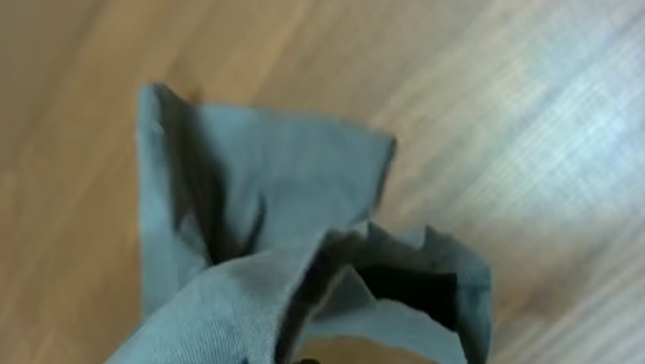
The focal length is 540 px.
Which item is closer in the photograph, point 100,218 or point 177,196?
point 177,196

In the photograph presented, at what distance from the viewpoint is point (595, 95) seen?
335 mm

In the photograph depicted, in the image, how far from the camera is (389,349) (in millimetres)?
403

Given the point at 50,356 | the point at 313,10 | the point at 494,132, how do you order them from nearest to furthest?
the point at 494,132
the point at 313,10
the point at 50,356

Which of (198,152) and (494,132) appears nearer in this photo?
(494,132)

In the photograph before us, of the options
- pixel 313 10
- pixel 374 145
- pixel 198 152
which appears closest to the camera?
pixel 374 145

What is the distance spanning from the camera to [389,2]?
16.34 inches

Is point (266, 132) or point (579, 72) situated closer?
point (579, 72)

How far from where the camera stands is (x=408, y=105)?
404 mm

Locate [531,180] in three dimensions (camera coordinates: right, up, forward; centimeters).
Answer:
(13.2, 0.1, 35.4)

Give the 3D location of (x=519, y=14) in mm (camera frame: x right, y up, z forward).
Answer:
(127, 109, 362)

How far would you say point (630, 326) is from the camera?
1.052ft

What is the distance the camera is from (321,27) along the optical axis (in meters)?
0.450

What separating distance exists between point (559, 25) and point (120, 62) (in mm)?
458

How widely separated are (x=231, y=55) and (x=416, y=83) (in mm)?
192

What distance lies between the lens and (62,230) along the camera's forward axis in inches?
26.02

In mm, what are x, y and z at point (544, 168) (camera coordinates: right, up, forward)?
(138, 8, 350)

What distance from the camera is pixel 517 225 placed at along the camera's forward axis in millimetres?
357

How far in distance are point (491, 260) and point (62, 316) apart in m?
0.540

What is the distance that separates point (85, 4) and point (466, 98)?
1.561 feet

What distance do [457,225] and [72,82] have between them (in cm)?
52.0

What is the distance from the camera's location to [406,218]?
40.1cm

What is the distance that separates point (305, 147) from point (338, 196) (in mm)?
51
